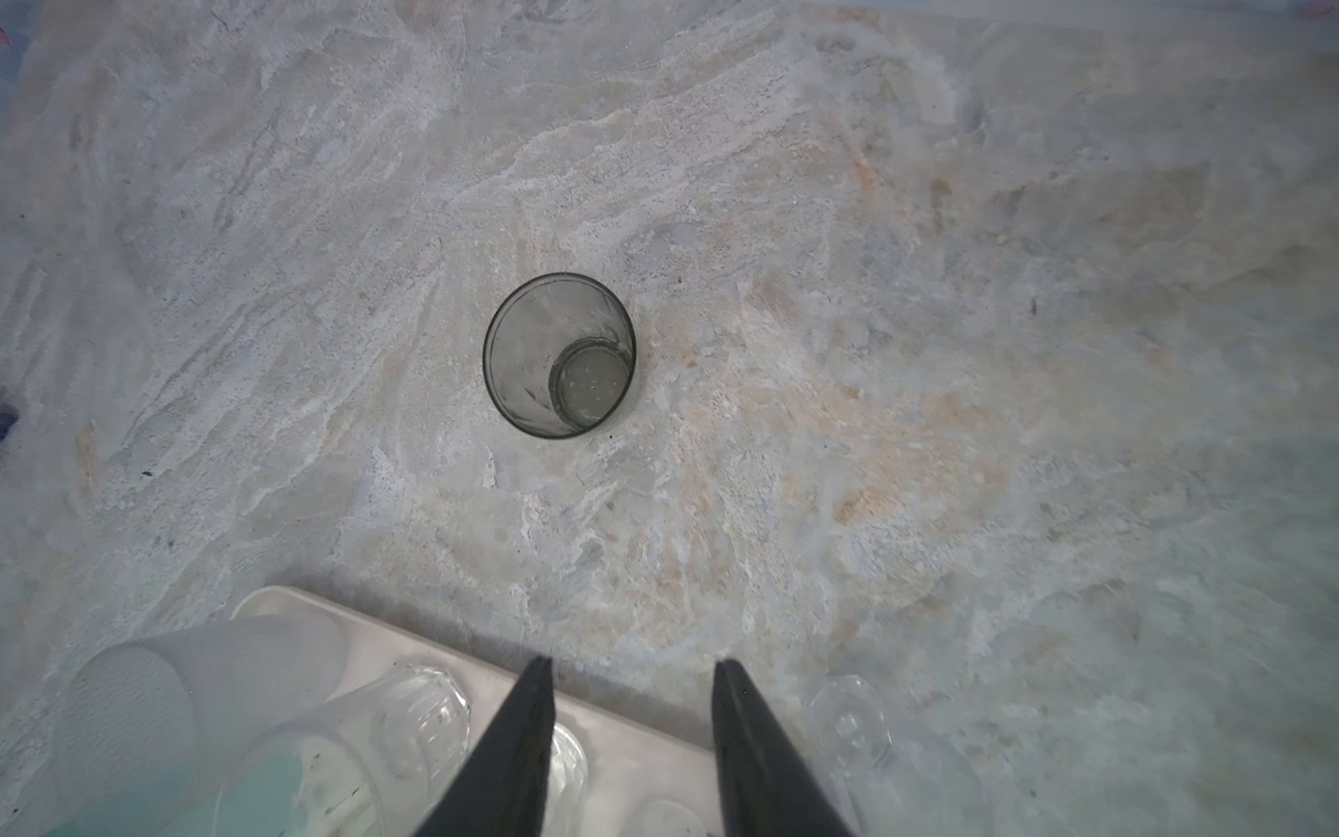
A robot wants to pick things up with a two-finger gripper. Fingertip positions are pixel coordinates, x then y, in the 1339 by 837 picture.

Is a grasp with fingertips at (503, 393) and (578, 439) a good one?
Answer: No

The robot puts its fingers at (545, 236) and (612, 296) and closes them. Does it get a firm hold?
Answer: No

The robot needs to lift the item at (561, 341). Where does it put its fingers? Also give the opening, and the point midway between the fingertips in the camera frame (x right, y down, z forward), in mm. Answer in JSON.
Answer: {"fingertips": [[515, 435], [619, 290]], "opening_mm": 90, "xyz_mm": [-36, -27, 248]}

